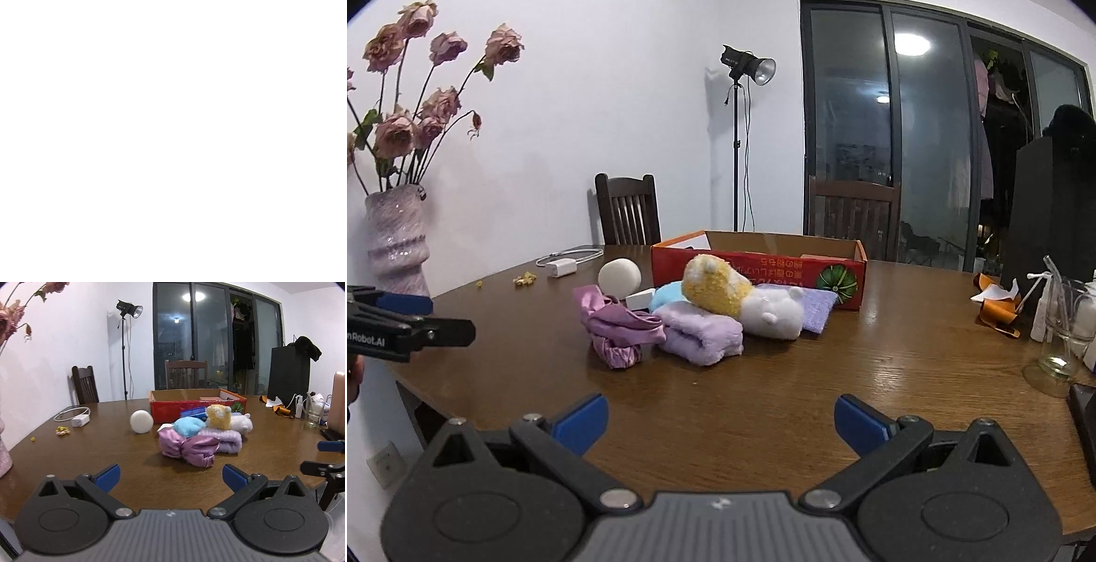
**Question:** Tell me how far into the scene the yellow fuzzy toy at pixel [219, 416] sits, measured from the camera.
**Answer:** about 13.2 inches

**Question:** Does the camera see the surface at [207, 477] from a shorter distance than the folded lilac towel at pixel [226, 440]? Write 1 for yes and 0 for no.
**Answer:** 1

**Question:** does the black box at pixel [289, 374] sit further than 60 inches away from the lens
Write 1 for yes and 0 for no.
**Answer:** 0

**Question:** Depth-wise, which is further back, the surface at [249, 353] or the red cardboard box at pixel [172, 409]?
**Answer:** the surface at [249, 353]

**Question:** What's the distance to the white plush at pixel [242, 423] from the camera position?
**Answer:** about 14.4 inches

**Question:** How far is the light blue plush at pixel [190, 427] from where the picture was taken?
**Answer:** about 15.1 inches

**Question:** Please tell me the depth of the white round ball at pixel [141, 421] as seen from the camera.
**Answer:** about 16.5 inches

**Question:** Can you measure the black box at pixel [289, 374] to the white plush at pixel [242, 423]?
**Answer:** about 21.0 inches

